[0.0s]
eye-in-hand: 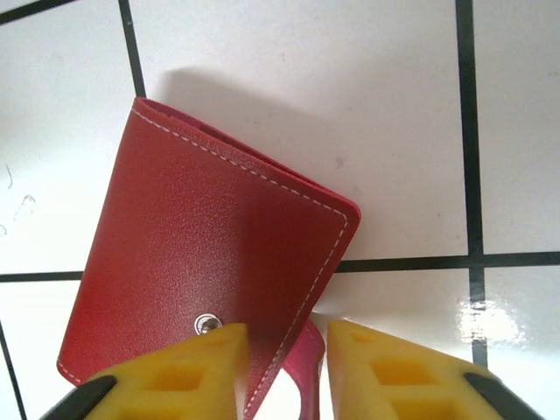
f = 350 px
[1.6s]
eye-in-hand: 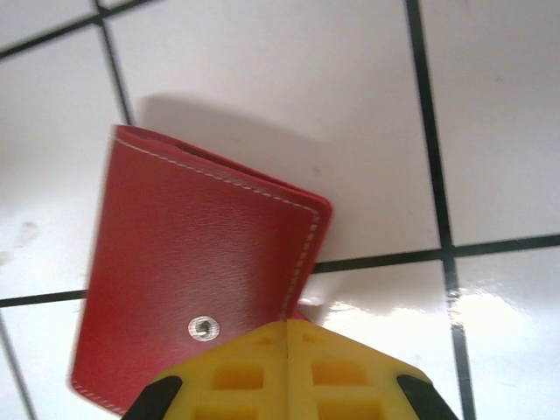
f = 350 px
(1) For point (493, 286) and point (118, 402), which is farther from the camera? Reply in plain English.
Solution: Ranking point (493, 286) and point (118, 402) by depth, the farther comes out as point (118, 402).
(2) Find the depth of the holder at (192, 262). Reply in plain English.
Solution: The camera sees the holder at (192, 262) at a depth of 10.7 cm.
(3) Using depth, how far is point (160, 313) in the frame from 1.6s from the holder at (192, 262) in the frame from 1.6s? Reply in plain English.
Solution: The holder at (192, 262) in the frame from 1.6s lies at a distance from point (160, 313) in the frame from 1.6s of about 2.3 cm.
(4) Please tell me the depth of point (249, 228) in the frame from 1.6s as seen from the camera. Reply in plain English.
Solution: The photo places point (249, 228) in the frame from 1.6s at a depth of 10.0 cm.
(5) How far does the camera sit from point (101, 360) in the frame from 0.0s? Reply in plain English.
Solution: From the lens, point (101, 360) in the frame from 0.0s is about 11.5 cm away.
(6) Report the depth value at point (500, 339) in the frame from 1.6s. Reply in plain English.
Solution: The depth of point (500, 339) in the frame from 1.6s is 10.8 cm.
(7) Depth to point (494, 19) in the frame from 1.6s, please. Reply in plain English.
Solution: The depth at point (494, 19) in the frame from 1.6s is 9.2 cm.
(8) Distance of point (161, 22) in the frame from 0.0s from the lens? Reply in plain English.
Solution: The depth at point (161, 22) in the frame from 0.0s is 11.0 cm.
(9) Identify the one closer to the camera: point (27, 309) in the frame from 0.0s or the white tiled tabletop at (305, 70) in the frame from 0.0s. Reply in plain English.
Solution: Comparing point (27, 309) in the frame from 0.0s with the white tiled tabletop at (305, 70) in the frame from 0.0s, the nearer to the camera is the white tiled tabletop at (305, 70) in the frame from 0.0s.
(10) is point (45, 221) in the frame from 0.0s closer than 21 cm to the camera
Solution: Yes.
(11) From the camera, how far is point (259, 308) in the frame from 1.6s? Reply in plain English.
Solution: Point (259, 308) in the frame from 1.6s has a depth from the camera of 10.5 cm.
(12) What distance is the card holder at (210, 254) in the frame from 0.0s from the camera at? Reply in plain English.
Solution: The card holder at (210, 254) in the frame from 0.0s lies at roughly 9.7 cm from the camera.
